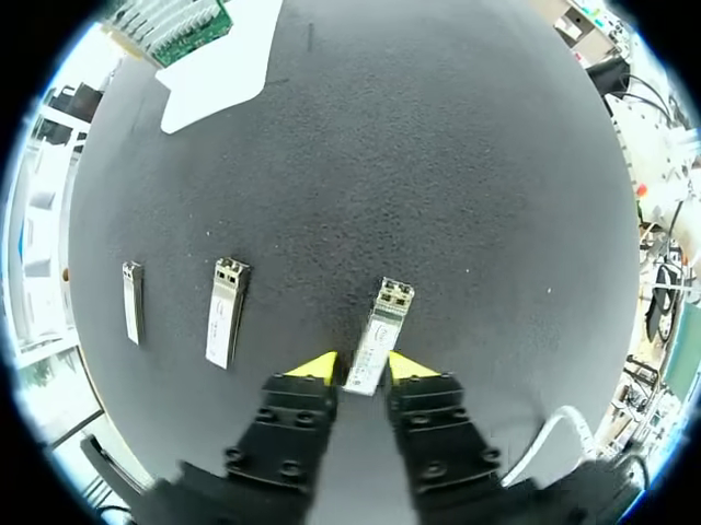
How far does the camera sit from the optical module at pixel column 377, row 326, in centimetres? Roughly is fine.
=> It's roughly 10 cm from the lens.
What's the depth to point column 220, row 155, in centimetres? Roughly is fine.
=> Somewhere near 10 cm.
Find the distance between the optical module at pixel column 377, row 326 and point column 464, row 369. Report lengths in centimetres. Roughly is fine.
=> I get 6 cm.
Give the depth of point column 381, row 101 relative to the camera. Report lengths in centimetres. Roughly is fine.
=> About 10 cm from the camera.
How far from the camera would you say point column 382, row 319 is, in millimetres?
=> About 95 mm from the camera.
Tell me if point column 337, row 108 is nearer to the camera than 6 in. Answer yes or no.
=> Yes
